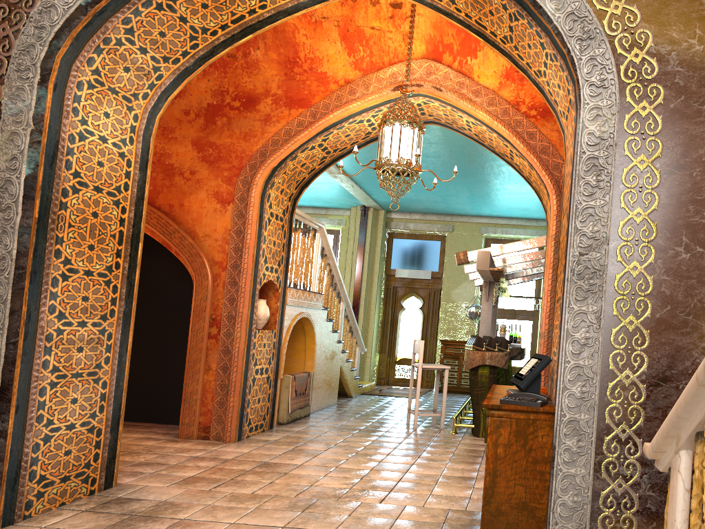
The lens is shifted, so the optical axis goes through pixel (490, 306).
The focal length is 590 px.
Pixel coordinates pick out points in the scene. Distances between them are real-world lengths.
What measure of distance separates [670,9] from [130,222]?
176 inches

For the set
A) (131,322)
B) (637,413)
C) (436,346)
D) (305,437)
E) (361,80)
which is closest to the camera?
(637,413)

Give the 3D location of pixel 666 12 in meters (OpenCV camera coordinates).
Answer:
(1.09, -1.91, 3.81)

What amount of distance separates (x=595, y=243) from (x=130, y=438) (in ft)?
20.2

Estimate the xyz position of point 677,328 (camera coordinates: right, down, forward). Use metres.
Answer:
(1.16, 0.14, 3.70)

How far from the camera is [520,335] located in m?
12.4

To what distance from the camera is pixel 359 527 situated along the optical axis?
171 inches

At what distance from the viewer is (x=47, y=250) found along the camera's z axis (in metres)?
4.06

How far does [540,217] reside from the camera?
47.6ft

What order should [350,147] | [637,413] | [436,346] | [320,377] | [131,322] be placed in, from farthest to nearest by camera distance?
[436,346] → [320,377] → [350,147] → [131,322] → [637,413]

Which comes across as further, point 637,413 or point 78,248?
point 78,248

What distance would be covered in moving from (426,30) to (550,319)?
367cm

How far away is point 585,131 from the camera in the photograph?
368 cm

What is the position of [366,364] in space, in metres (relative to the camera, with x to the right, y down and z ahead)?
(-3.12, 1.44, 14.50)

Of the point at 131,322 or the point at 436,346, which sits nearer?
the point at 131,322

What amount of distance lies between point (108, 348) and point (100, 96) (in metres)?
1.95

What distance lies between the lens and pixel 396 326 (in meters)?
15.1

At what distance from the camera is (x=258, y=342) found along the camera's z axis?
747 cm

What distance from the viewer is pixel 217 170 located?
7.20 metres

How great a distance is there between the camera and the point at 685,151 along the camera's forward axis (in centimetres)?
376

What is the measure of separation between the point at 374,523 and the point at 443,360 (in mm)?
9763

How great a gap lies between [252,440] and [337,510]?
3.04 metres

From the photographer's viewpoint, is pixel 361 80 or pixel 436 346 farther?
pixel 436 346
